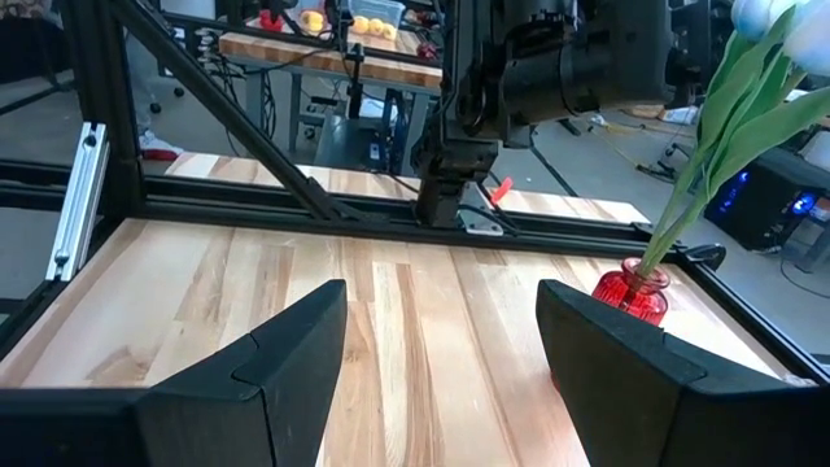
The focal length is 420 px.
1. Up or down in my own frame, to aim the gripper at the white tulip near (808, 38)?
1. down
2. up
2
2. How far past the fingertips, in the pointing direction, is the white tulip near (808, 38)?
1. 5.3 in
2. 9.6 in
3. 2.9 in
1
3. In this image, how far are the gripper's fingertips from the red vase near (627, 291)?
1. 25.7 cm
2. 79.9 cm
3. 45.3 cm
1
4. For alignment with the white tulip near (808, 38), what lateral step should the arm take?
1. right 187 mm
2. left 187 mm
1
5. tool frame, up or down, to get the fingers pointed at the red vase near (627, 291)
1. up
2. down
2
